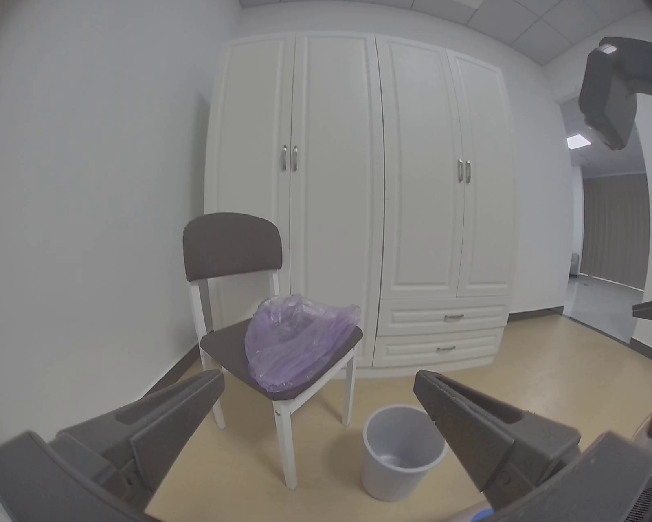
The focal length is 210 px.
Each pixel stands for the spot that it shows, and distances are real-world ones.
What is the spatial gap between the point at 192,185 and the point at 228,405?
119.7cm

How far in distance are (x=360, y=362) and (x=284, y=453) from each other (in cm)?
63.5

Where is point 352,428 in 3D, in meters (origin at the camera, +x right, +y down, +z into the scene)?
(0.110, 0.651, 0.680)

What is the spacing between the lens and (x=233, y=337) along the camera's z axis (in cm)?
55.7

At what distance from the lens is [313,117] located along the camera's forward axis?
81.4 centimetres

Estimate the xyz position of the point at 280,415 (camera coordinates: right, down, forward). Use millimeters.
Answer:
(-94, 324, 374)

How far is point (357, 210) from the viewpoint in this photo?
2.861 ft

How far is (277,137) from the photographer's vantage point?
822mm

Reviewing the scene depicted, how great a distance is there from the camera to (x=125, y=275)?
0.61m

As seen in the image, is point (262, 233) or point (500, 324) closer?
point (262, 233)

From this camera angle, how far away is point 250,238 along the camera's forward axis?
70.8cm

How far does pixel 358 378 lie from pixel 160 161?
144.5 centimetres

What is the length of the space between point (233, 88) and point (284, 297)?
3.251 ft

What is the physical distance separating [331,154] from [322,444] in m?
1.13

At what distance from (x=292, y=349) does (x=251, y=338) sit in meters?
0.10

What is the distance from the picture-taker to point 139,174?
653 millimetres

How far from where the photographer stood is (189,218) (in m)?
1.07

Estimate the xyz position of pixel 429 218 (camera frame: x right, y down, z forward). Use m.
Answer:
(0.462, -0.190, 0.883)

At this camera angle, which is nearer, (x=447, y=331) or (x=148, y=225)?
(x=148, y=225)

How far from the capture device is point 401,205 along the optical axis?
0.87 metres
